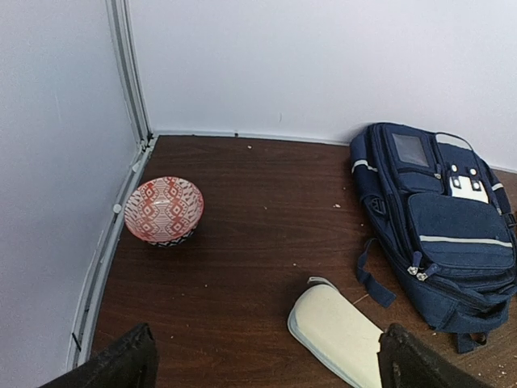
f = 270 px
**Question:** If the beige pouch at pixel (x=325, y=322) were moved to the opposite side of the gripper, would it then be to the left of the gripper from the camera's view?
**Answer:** Yes

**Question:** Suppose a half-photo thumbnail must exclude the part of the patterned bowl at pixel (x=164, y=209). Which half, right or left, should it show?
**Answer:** Right

